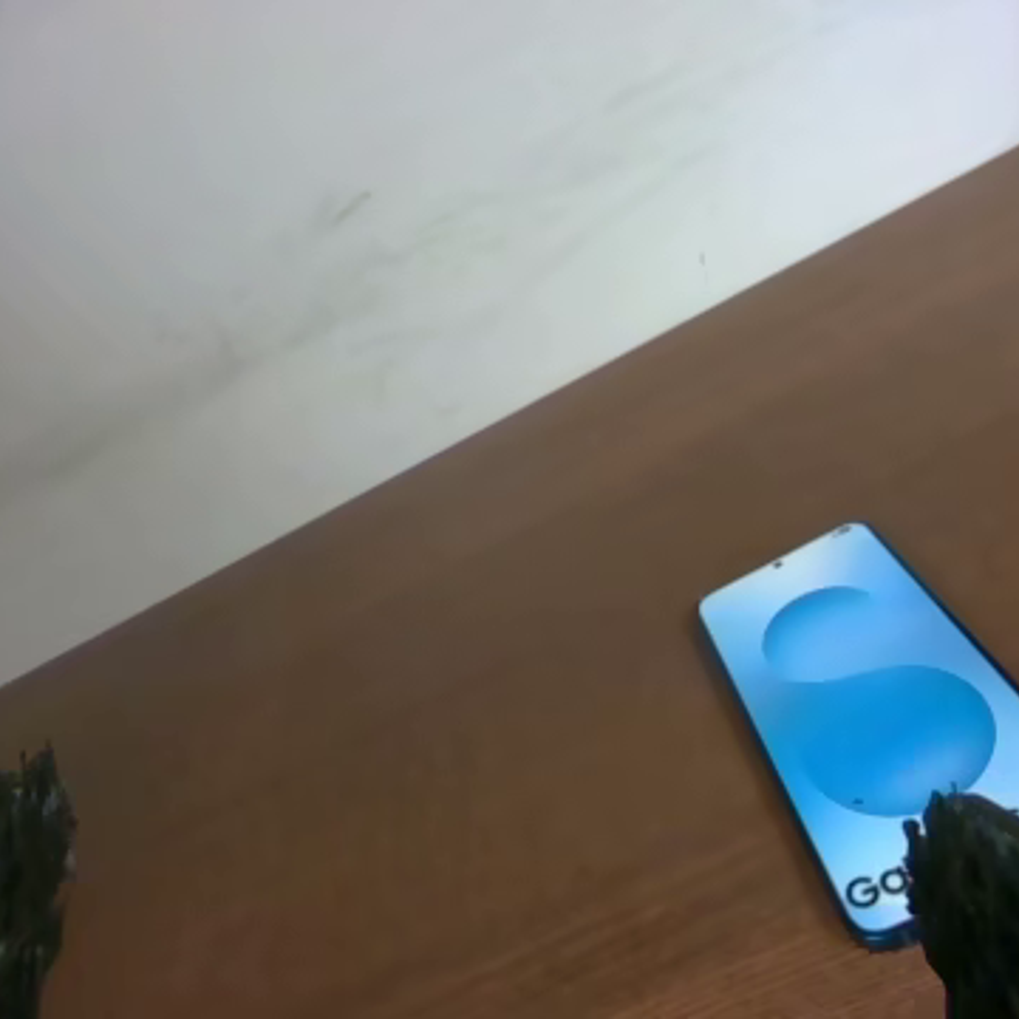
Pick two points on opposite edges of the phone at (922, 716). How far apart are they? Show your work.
Physical span ~ 7.4 cm
Endpoints: (782, 782), (1007, 676)
Span in the image = sqrt((1007 - 782)**2 + (782 - 676)**2) = 249 px
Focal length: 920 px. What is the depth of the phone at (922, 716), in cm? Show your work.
Depth = focal length * physical span / span in the image = 920 * 7.4 / 249 = 27.3 cm
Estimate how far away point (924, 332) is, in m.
0.459
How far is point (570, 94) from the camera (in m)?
0.540
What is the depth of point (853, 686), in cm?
29.8
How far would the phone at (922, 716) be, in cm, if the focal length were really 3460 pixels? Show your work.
Depth = focal length * physical span / span in the image = 3460 * 7.4 / 249 = 102.8 cm
